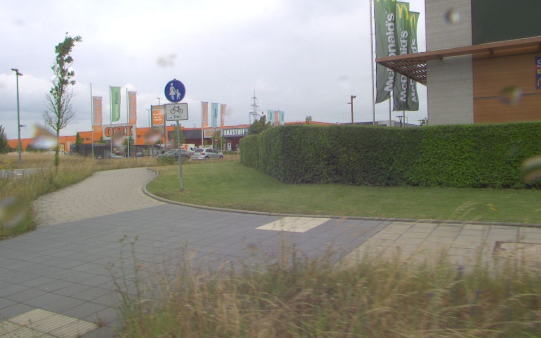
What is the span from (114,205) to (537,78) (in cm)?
1356

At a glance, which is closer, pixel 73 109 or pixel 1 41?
pixel 1 41

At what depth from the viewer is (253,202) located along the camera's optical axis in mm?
9389

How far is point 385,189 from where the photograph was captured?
10872mm

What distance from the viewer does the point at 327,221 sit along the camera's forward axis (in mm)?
7441

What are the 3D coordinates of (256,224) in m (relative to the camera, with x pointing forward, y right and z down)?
(7.48, -0.24, 0.90)

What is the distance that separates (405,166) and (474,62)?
6.72m

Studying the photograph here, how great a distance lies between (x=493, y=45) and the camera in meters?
14.0

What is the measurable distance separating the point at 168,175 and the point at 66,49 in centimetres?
738

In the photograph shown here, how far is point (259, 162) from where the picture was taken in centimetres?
1911

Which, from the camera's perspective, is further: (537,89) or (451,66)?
(451,66)

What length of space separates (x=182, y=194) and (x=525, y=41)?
11.4m

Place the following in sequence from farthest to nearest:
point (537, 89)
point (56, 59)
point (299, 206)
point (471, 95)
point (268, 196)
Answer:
point (56, 59) → point (471, 95) → point (537, 89) → point (268, 196) → point (299, 206)

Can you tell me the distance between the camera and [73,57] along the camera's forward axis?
1919cm

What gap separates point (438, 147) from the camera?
10392mm

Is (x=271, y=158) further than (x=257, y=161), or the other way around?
(x=257, y=161)

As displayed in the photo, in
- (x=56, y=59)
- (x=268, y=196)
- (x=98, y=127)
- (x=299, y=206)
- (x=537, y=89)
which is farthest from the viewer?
(x=98, y=127)

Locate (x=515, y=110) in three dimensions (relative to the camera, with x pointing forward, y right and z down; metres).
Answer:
(14.70, 8.26, -1.89)

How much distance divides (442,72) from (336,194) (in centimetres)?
826

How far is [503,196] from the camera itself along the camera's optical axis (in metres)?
8.79

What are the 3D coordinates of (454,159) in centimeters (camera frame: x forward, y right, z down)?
(1023, 431, -22)

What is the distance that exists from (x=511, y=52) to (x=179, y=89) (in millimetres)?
11159

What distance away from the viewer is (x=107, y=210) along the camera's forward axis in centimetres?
940
